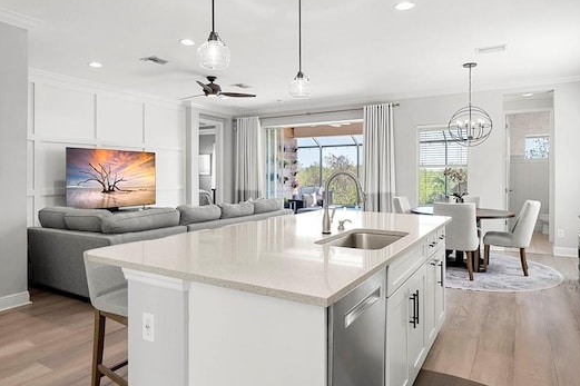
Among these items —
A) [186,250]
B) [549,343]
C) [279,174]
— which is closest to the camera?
[186,250]

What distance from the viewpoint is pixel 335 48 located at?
175 inches

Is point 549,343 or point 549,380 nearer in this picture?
point 549,380

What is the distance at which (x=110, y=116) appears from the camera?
6627 millimetres

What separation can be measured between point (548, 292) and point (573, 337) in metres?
1.22

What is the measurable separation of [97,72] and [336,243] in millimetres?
4934

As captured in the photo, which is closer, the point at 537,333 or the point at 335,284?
the point at 335,284

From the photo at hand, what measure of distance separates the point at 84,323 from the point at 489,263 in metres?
4.95

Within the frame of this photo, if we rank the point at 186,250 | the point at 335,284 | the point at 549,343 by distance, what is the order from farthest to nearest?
the point at 549,343
the point at 186,250
the point at 335,284

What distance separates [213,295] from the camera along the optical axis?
147cm

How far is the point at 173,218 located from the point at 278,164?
16.4 feet

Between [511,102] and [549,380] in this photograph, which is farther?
[511,102]

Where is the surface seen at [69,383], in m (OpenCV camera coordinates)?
(-1.29, 1.11, 2.36)

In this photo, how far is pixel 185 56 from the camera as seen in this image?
485 centimetres

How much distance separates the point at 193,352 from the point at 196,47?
12.5 ft

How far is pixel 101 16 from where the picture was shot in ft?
12.0

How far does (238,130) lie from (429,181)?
422cm

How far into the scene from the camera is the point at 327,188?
2429mm

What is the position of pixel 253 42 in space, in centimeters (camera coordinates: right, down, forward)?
(-40, -165, 430)

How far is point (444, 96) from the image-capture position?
21.4 ft

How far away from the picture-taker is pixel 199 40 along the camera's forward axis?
427 centimetres

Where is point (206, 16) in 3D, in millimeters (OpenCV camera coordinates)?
(-765, -1629, 3619)

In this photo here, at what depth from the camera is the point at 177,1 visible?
332 centimetres
